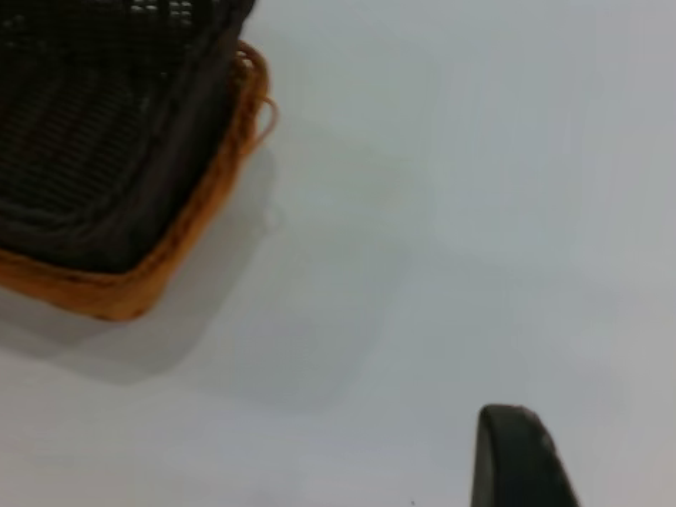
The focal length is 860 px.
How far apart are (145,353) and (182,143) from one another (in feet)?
0.456

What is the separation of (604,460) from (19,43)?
1.523 feet

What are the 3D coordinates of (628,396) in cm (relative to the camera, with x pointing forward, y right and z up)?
(52.2, 17.0, -8.4)

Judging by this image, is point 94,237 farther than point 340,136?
No

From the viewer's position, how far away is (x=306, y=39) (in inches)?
25.91

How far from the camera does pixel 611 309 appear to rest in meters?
0.553

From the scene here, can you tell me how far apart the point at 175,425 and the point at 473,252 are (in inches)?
8.59

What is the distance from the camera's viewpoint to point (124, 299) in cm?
47.1

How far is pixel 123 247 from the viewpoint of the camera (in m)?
0.435

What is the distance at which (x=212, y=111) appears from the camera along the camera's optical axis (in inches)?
18.93

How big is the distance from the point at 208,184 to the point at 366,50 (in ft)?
0.739

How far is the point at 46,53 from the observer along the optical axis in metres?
0.594

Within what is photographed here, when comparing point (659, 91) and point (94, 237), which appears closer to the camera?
point (94, 237)

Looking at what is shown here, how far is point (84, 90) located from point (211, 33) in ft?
0.572

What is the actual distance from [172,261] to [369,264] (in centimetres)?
13.9

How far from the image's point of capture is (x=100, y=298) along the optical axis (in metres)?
0.467

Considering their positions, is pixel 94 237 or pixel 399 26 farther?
pixel 399 26

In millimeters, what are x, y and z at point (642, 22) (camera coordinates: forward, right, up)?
(696, 240, 183)

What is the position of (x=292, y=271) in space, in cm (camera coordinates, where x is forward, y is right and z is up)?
(54.8, -2.9, -1.1)

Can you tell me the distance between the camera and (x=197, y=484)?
473 millimetres

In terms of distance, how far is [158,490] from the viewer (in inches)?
18.48
